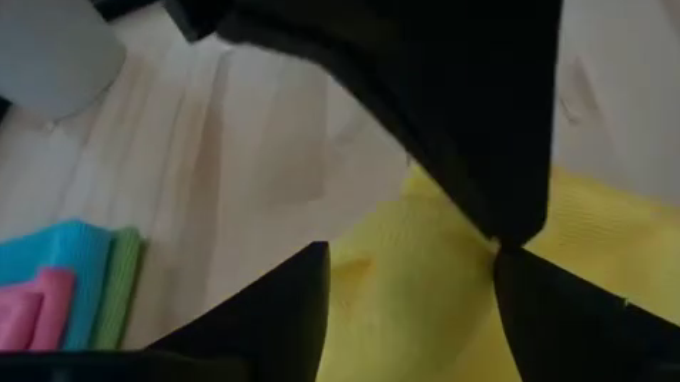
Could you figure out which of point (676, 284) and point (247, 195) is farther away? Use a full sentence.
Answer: Of point (676, 284) and point (247, 195), the more distant from the viewpoint is point (247, 195).
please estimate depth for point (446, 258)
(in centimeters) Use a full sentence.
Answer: Point (446, 258) has a depth from the camera of 11.1 cm.
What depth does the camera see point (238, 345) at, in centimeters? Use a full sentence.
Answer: The distance from the camera to point (238, 345) comes out to 6.2 cm.
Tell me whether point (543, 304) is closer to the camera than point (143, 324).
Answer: yep
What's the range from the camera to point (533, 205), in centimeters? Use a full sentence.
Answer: The depth of point (533, 205) is 9.3 cm.
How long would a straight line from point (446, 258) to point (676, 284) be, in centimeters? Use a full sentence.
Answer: The distance of point (446, 258) from point (676, 284) is about 8.0 cm.
